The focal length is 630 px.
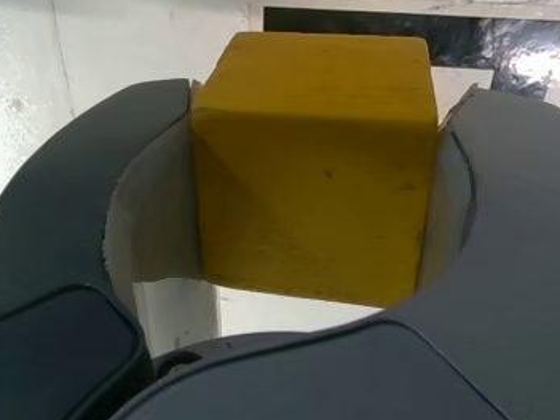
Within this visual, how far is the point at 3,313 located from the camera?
2.77 inches

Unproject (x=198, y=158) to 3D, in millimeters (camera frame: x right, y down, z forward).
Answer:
(-14, -9, 106)

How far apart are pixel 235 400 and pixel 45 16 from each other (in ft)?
0.67

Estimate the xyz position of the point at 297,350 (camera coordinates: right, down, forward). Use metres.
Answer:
(0.001, 0.014, 0.064)

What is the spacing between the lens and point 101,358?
6.6cm

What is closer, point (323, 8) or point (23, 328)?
point (23, 328)

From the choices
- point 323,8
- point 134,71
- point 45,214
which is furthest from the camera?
point 134,71

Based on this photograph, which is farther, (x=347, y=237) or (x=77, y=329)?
(x=347, y=237)

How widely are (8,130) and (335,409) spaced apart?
23.6 centimetres

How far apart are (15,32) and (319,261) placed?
17.5cm

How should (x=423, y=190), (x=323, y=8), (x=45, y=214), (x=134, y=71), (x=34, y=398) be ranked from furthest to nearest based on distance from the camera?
(x=134, y=71) → (x=323, y=8) → (x=423, y=190) → (x=45, y=214) → (x=34, y=398)

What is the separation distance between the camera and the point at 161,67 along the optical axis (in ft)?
0.75

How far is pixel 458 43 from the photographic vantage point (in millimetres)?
213

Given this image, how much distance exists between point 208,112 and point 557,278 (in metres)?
0.06

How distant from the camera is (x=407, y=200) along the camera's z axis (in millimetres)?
106

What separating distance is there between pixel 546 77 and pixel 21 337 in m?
0.20

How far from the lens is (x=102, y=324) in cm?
6.9

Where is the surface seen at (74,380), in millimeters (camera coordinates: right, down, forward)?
(-21, 18, 64)

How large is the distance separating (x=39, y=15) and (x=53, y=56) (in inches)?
0.67

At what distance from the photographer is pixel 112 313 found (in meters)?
0.07

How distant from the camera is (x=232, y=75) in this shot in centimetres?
10.9

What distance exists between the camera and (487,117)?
97mm

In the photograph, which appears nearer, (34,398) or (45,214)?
(34,398)
